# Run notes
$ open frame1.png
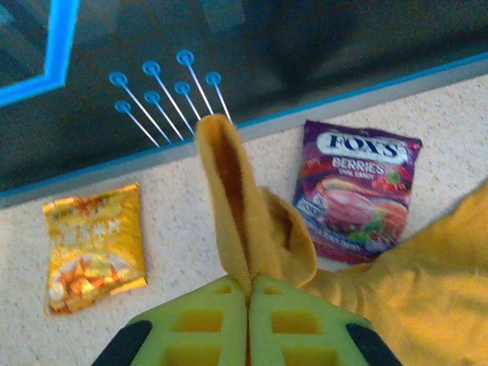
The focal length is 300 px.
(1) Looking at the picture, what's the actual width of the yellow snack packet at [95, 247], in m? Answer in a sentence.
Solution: The breadth of the yellow snack packet at [95, 247] is about 0.113 m.
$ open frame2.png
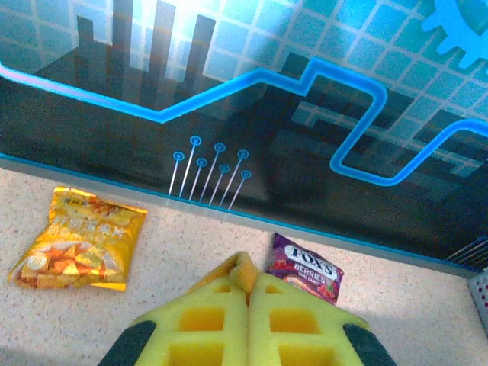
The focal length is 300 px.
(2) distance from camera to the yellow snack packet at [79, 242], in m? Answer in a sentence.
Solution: In this image, the depth of the yellow snack packet at [79, 242] is roughly 0.378 m.
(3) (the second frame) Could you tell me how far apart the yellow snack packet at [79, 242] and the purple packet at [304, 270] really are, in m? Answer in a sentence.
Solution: Between the yellow snack packet at [79, 242] and the purple packet at [304, 270], the distance is 0.324 m.
